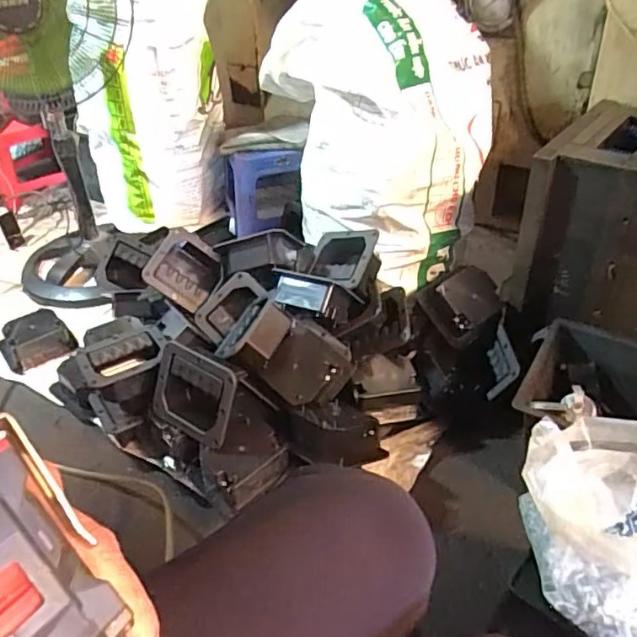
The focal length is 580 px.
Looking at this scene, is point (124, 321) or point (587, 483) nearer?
point (587, 483)

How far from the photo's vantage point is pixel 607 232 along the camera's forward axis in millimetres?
1032

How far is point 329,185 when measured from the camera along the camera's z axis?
3.969ft

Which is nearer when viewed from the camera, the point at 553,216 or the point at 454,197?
the point at 553,216

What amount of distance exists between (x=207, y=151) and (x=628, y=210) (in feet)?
3.59

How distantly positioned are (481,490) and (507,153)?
86.8cm

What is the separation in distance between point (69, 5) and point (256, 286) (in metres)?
0.92

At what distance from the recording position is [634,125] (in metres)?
1.10

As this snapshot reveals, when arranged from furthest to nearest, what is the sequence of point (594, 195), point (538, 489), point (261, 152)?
point (261, 152)
point (594, 195)
point (538, 489)

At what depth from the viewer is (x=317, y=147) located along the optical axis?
3.973 feet

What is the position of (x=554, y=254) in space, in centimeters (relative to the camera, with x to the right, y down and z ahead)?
(44.9, -12.2, 111.6)

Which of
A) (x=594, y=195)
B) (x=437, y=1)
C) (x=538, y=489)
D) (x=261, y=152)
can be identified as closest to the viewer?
(x=538, y=489)

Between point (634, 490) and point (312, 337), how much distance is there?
1.912 feet

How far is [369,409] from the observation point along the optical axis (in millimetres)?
1027

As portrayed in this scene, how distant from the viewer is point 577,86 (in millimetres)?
1333

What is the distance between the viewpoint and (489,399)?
3.568ft

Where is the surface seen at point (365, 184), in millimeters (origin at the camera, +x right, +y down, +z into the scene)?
(93, -270, 1155)

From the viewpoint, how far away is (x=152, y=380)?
38.59 inches

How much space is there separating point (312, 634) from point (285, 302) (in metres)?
0.70

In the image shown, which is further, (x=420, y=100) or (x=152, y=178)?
(x=152, y=178)

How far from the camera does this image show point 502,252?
5.280ft

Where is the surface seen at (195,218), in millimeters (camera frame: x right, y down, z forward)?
(-376, -306, 1754)

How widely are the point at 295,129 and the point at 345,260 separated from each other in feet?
2.31
